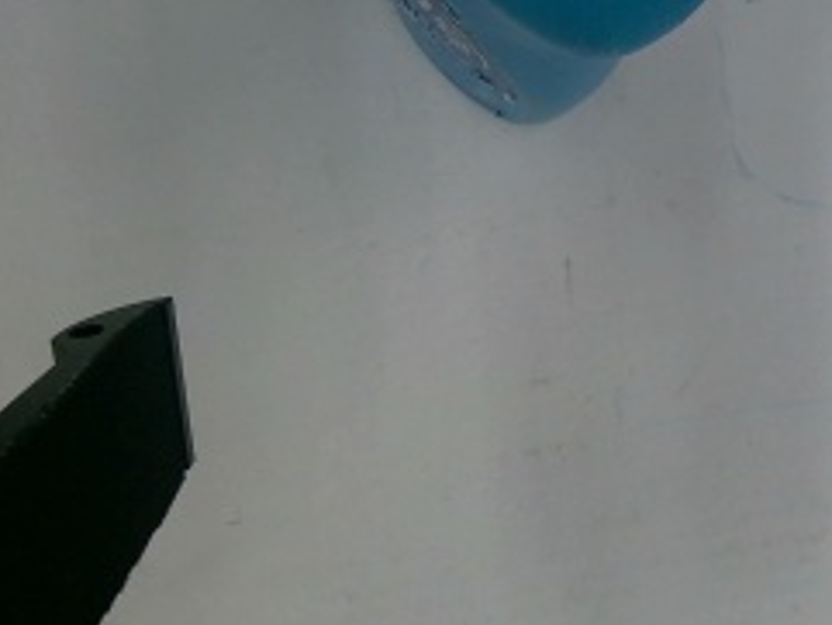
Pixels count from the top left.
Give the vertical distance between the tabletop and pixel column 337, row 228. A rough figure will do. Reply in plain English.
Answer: It's 0 cm up.
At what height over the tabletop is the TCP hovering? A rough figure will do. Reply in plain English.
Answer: The tips are 16 cm up.
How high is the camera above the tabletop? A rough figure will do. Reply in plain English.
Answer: The camera is at 27 cm.
